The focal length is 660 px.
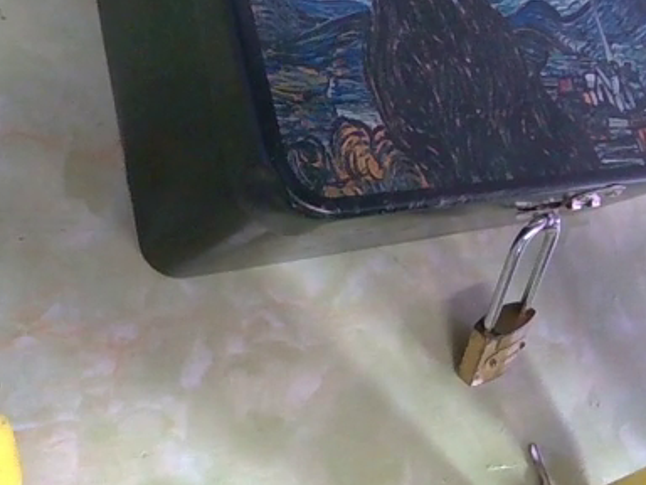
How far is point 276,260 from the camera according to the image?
21.8 cm

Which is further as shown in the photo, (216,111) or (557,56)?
(557,56)

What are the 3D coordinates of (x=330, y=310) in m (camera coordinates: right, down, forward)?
(0.003, 0.024, 0.235)

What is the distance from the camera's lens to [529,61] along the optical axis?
0.189m

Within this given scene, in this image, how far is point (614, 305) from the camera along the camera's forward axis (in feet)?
1.071

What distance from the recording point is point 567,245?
316 millimetres

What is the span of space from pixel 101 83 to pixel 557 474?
0.234m

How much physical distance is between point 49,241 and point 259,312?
2.72 inches

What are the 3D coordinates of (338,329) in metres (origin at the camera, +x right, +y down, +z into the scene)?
(0.006, 0.030, 0.236)

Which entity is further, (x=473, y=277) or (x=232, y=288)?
(x=473, y=277)

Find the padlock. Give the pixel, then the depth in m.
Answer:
[493, 346], 0.244 m

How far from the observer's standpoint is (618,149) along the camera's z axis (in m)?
0.203

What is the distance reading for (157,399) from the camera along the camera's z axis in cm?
19.7

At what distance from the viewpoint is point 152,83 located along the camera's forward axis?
7.01 inches

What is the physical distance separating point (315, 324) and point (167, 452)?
0.064 m

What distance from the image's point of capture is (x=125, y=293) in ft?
0.651

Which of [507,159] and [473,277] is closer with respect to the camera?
[507,159]

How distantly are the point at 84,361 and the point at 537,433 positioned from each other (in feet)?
0.611
